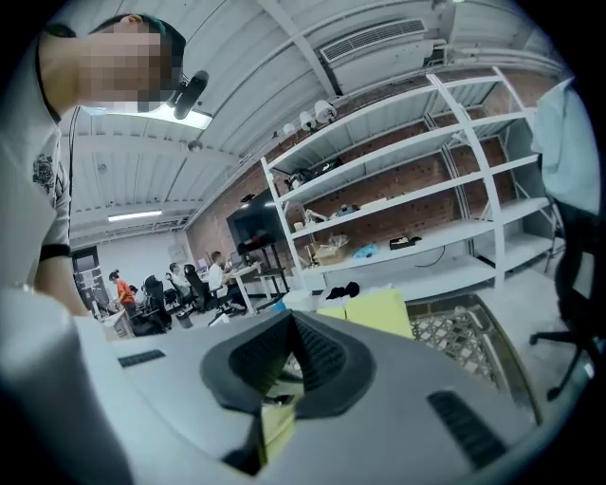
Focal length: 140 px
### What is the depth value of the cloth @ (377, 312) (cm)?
approximately 39 cm

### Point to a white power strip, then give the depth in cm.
no white power strip visible

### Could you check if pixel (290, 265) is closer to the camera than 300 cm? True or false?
true

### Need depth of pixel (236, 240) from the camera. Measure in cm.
approximately 226 cm

